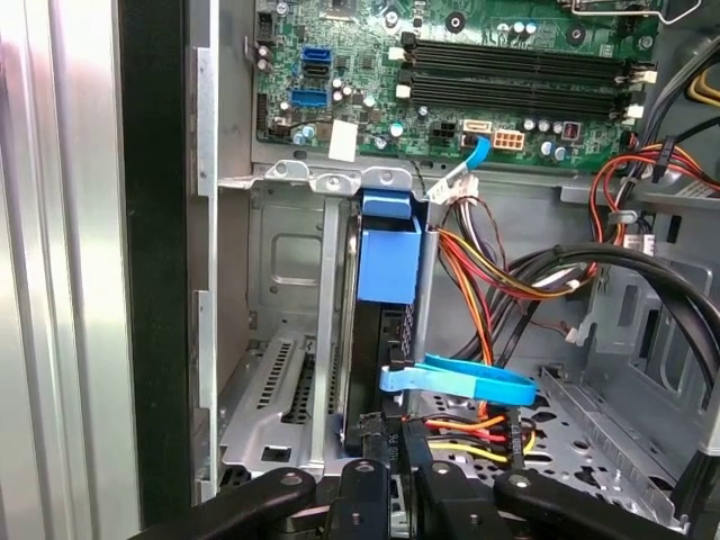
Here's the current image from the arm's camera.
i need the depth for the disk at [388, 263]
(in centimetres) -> 16.1 centimetres
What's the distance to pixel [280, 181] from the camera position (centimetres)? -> 15.3 centimetres
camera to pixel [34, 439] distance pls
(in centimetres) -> 34.9 centimetres
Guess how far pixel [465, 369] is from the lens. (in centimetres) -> 17.7 centimetres
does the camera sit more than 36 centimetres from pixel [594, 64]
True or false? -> False
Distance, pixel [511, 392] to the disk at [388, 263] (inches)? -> 2.6 inches
